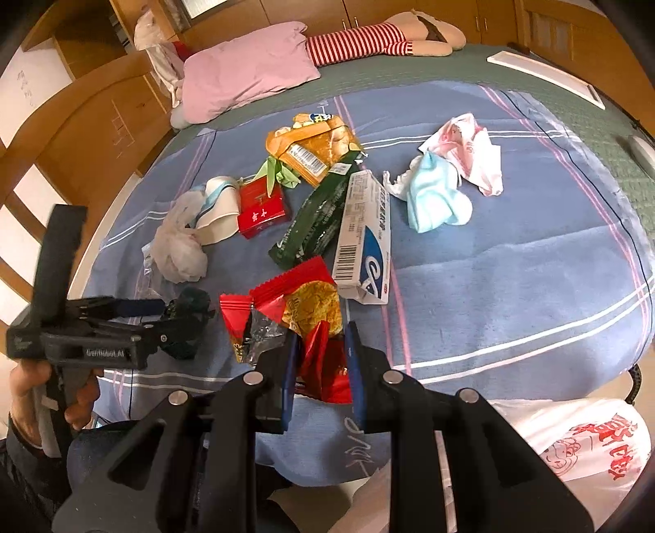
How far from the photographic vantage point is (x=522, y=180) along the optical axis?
9.10 inches

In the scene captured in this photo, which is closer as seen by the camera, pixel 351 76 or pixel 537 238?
pixel 537 238

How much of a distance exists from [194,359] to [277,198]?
0.196 meters

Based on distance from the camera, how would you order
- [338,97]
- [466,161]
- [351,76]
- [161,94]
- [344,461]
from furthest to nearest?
[161,94], [351,76], [338,97], [466,161], [344,461]

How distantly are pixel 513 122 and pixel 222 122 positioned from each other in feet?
2.450

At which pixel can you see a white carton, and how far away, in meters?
(362, 234), 0.205 meters

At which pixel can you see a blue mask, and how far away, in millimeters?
(436, 199), 200 millimeters

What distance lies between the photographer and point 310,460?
0.158 meters

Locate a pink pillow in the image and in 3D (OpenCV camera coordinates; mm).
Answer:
(246,78), at (-255, -613, 628)

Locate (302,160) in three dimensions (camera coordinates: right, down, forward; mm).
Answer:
(-23, -108, 244)

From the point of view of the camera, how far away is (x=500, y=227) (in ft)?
0.686

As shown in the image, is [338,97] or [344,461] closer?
[344,461]

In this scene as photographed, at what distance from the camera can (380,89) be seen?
0.465 meters

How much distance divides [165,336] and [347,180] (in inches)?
8.50

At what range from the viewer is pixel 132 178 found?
609 millimetres

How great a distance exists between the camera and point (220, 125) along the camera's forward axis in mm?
616

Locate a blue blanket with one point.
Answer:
(512,263)

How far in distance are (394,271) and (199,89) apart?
89.7cm

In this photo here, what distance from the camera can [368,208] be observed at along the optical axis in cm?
22.2

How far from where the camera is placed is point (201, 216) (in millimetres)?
305

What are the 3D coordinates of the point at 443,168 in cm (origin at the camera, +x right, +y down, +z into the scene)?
(10.8, -8.8, 19.9)

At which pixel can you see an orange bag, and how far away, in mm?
[311,148], 254 mm
